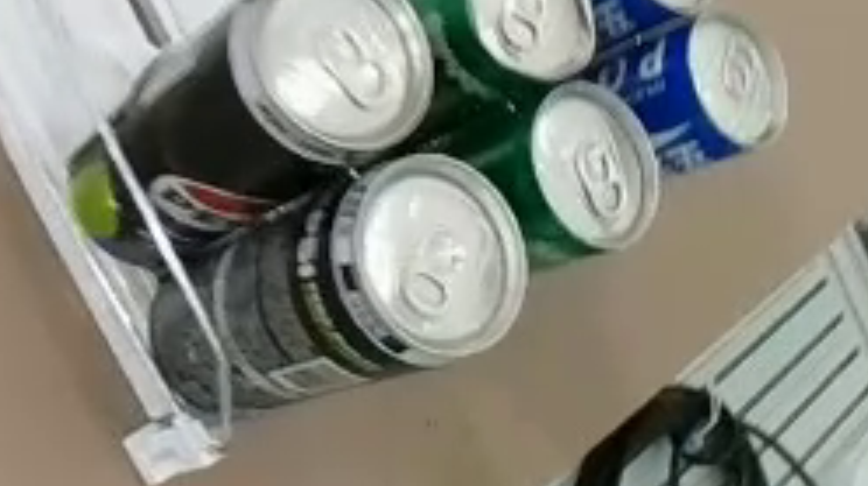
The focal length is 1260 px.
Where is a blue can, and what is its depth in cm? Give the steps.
Position in the image: (698, 82)
Edges: (666, 28), (730, 156)
Size in the image = sqrt((730 - 666)^2 + (156 - 28)^2) = 143 px
Actual size ≈ 5.0 cm
Depth = focal length * actual size / size in the image = 1260 * 5.0 / 143 = 44.1 cm
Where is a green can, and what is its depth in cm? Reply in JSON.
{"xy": [505, 12], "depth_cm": 36.0}
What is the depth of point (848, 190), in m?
0.710
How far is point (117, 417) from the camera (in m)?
0.409
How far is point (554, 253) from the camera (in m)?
0.380
